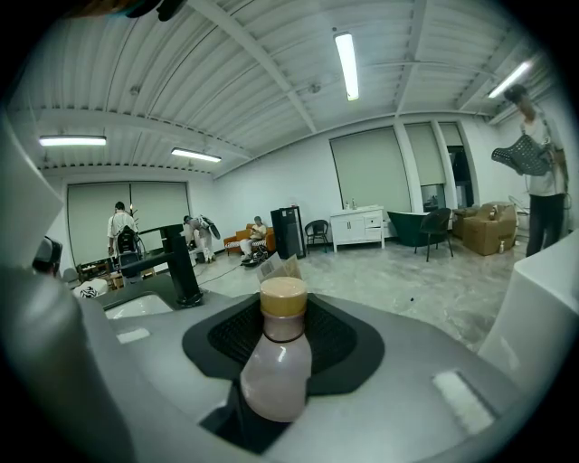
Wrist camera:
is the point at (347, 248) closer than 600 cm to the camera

yes

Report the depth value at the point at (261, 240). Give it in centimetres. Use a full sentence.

Looking through the camera, the point at (261, 240) is about 329.7 cm away.

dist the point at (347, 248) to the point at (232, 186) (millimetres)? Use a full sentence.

Going straight from the point at (347, 248) to the point at (232, 186) covers 3771 mm.

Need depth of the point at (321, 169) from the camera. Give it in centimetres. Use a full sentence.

The depth of the point at (321, 169) is 294.8 cm.

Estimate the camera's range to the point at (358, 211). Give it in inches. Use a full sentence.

Looking through the camera, the point at (358, 211) is about 90.2 in away.

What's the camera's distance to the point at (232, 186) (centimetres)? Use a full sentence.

Looking through the camera, the point at (232, 186) is about 406.7 cm away.

